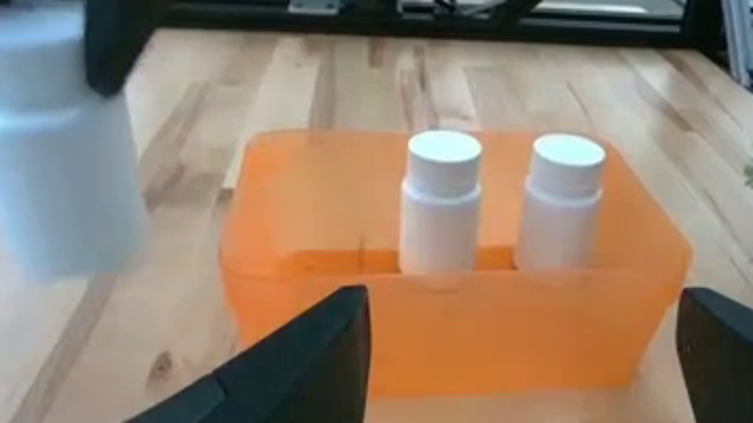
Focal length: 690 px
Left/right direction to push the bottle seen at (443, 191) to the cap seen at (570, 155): right.
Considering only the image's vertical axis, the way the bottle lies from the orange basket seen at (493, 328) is up.
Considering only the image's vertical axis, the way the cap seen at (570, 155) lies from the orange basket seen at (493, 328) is up.
